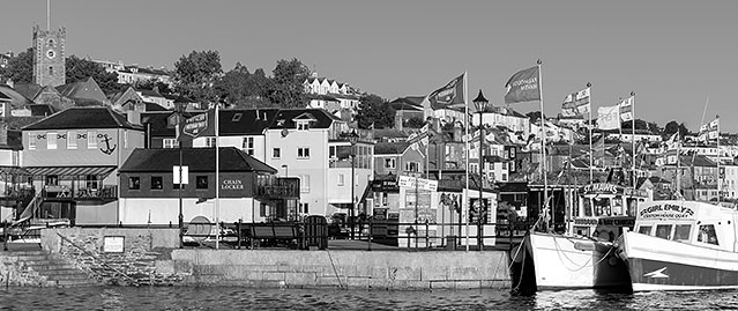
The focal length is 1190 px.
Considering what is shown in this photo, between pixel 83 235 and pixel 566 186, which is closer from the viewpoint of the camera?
pixel 83 235

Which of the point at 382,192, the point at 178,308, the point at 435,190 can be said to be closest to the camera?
the point at 178,308

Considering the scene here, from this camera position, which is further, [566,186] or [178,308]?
[566,186]

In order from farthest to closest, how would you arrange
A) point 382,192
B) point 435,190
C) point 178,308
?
point 382,192
point 435,190
point 178,308

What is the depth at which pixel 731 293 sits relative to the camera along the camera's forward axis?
148 ft

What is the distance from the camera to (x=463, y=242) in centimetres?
4837

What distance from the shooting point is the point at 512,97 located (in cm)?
4754

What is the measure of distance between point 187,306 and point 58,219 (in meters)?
42.3

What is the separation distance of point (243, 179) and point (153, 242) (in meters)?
30.1

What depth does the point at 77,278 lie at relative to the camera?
1768 inches

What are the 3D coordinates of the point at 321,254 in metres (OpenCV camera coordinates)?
(-1.73, 3.63, 43.44)

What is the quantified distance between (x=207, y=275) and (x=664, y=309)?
16.6m

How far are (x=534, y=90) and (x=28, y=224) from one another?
2595 centimetres

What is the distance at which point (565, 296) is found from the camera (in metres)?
42.4

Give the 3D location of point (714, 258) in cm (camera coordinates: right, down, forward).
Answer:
(1312, 391, 4471)

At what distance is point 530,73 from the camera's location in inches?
1851

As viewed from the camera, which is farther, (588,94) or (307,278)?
(588,94)

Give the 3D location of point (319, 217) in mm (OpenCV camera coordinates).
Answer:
(-2413, 3035, 57908)

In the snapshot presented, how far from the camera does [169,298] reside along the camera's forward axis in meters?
41.5

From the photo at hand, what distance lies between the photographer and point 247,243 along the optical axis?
4840cm

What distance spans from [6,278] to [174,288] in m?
6.38

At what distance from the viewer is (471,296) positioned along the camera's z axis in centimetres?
4145

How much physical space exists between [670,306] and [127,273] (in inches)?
783
